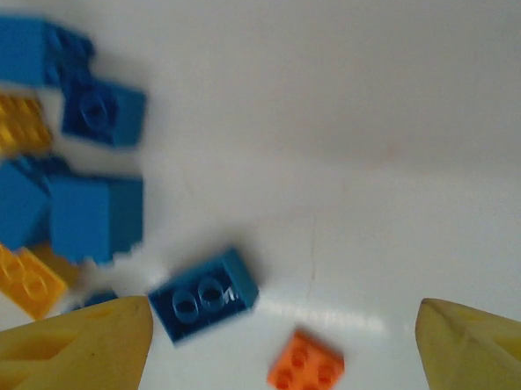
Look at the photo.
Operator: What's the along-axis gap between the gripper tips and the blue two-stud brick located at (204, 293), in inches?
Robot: About 2.4 inches
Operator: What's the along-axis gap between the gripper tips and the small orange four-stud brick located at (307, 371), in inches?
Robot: About 2.0 inches
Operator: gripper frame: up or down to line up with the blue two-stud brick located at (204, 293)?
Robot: Down
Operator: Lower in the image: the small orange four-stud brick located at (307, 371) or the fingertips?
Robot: The small orange four-stud brick located at (307, 371)
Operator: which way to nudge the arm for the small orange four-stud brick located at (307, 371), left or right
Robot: Right
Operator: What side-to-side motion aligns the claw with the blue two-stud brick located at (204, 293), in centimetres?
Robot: 4.0 centimetres to the left
